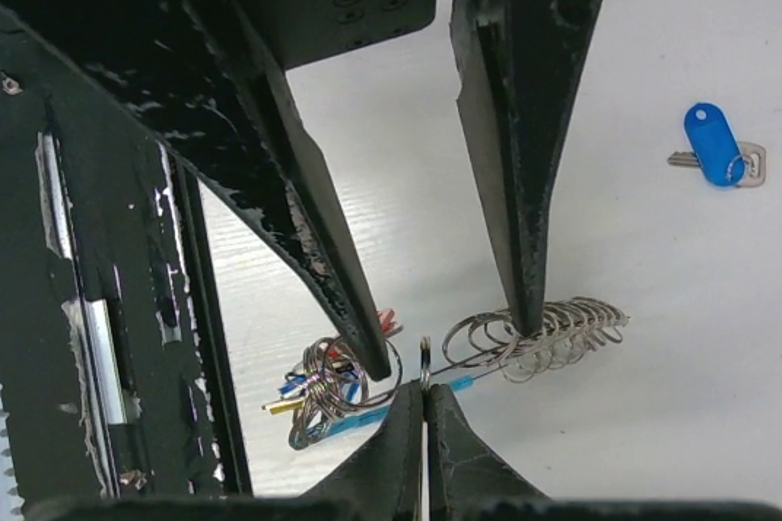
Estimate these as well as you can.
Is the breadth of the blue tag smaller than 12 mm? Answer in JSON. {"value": false}
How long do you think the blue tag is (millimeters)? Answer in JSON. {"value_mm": 49}
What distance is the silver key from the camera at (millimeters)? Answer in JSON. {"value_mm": 310}
